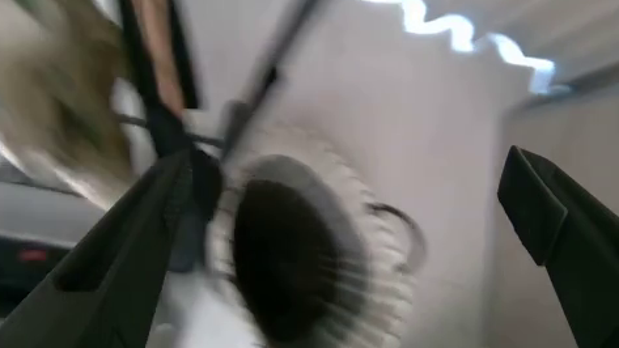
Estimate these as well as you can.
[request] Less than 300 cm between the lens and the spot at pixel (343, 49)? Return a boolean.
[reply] true
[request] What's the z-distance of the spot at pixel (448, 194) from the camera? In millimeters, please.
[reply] Roughly 1415 mm from the viewpoint.
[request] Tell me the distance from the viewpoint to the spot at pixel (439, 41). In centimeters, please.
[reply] Estimated at 149 cm.
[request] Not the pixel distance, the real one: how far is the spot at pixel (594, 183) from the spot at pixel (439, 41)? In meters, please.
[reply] Roughly 0.69 m in a straight line.
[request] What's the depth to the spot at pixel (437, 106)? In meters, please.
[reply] That's 1.46 m.
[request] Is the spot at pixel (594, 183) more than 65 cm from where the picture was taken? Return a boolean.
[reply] true
